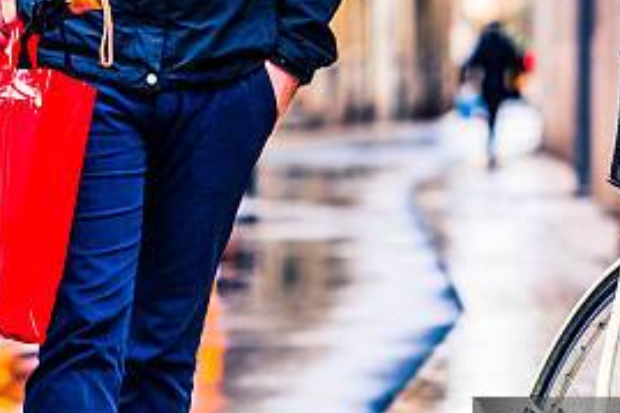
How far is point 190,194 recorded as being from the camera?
5425mm

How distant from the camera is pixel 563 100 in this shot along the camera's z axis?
30.5 metres

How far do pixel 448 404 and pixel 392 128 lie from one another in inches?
1811

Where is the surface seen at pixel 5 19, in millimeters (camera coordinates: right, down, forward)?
(-538, -330, 5139)

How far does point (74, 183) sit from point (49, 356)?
0.34 m

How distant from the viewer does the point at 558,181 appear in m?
25.8

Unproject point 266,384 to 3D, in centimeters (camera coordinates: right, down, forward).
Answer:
(-15, 62, 1014)

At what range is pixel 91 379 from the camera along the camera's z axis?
17.4 ft

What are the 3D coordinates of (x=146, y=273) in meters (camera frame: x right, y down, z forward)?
(-0.31, 0.13, 5.49)

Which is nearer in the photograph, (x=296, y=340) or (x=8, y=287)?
(x=8, y=287)

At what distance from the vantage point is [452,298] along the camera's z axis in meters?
13.3

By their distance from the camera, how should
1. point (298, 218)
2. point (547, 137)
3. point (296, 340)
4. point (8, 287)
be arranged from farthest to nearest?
point (547, 137), point (298, 218), point (296, 340), point (8, 287)

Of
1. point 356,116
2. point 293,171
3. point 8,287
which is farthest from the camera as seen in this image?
point 356,116

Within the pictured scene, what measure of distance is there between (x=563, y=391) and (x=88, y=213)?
920 millimetres

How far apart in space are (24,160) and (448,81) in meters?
68.4

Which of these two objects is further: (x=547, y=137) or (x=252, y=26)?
(x=547, y=137)

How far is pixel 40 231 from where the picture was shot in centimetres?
512

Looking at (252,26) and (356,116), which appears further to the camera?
(356,116)

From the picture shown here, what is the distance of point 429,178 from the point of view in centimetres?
2725

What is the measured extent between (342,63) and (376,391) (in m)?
42.5

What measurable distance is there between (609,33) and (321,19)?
15.8 meters

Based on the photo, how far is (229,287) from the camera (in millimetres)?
14196

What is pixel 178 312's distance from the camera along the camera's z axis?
5.51m
